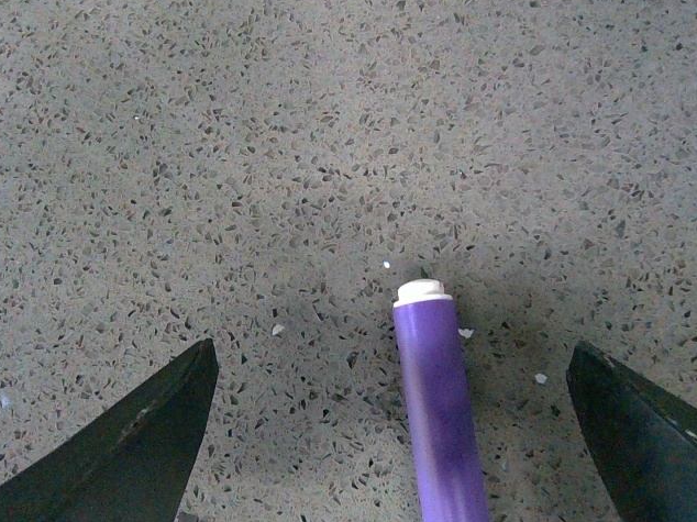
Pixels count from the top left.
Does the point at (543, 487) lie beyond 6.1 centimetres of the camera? yes
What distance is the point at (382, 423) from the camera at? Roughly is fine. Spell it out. twelve centimetres
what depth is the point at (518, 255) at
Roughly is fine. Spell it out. thirteen centimetres
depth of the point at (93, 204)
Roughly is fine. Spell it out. fifteen centimetres
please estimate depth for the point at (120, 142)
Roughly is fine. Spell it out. fifteen centimetres
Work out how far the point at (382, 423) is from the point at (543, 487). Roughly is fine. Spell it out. five centimetres
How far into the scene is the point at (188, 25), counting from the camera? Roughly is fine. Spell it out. sixteen centimetres
